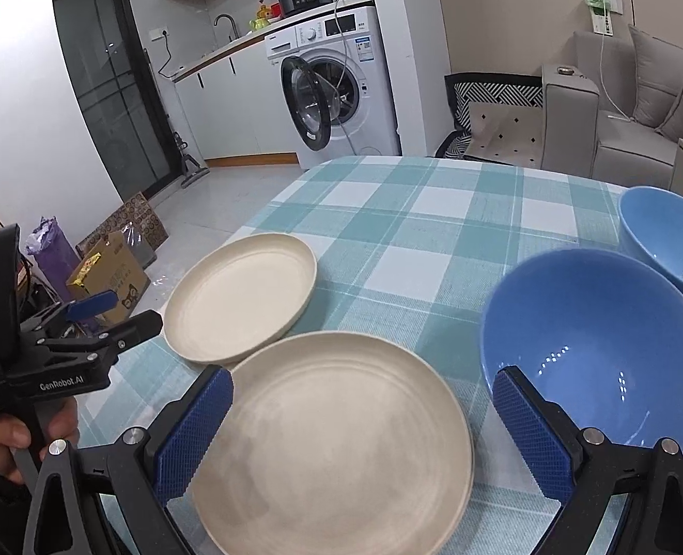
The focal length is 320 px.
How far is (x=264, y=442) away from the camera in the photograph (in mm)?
220

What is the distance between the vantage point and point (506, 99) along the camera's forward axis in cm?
133.9

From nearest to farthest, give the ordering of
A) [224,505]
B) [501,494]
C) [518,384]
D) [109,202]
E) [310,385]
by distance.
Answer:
[518,384]
[501,494]
[224,505]
[310,385]
[109,202]

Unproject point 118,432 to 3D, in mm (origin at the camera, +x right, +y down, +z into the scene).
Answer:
(-250, 167, 253)

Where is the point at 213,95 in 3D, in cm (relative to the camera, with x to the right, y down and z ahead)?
(-92.3, -127.2, 183.0)

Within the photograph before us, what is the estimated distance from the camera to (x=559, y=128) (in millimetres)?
730

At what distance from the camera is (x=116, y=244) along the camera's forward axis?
112.9 cm

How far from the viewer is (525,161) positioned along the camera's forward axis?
1356 mm

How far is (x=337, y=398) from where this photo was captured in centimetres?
23.4

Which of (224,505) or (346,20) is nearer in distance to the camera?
(224,505)

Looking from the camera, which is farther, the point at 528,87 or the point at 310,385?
the point at 528,87

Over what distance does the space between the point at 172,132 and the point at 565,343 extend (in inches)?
107.12

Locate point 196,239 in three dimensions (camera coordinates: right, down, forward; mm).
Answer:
(-774, -201, 1551)

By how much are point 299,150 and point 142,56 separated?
1.618 m

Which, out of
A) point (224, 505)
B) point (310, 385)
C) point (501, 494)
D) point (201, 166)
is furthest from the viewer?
point (201, 166)

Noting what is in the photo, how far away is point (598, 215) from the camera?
321mm

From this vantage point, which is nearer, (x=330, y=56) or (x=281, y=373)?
(x=281, y=373)

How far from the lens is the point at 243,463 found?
20.9cm

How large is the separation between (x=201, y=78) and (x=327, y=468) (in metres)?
2.404

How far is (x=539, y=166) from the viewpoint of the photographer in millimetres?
1292

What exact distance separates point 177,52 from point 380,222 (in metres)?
2.646

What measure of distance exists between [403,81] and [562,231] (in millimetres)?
1133

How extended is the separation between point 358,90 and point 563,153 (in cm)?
90.4
